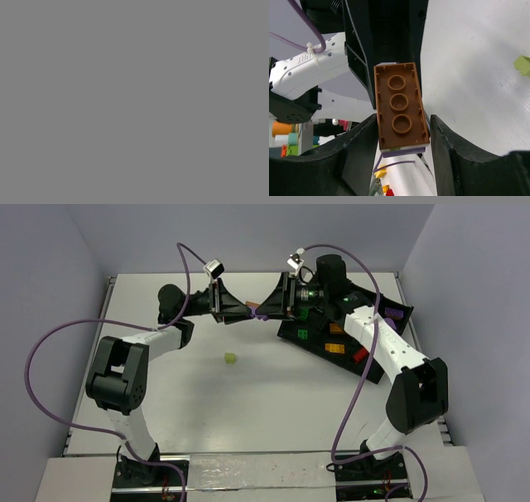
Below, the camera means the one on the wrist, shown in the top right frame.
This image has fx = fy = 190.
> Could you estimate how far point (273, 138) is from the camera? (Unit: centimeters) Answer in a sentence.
Seen from the camera, point (273, 138) lies at a depth of 251.6 centimeters.
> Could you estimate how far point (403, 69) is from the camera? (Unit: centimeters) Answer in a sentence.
Seen from the camera, point (403, 69) lies at a depth of 15.7 centimeters.
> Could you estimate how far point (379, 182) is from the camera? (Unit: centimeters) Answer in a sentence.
Seen from the camera, point (379, 182) lies at a depth of 93.0 centimeters.
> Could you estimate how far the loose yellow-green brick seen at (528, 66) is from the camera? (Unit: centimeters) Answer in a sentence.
Seen from the camera, the loose yellow-green brick seen at (528, 66) lies at a depth of 29.5 centimeters.
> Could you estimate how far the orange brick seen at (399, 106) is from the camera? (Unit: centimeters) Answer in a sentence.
Seen from the camera, the orange brick seen at (399, 106) lies at a depth of 14.5 centimeters.
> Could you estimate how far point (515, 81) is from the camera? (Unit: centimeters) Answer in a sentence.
Seen from the camera, point (515, 81) lies at a depth of 34.2 centimeters.
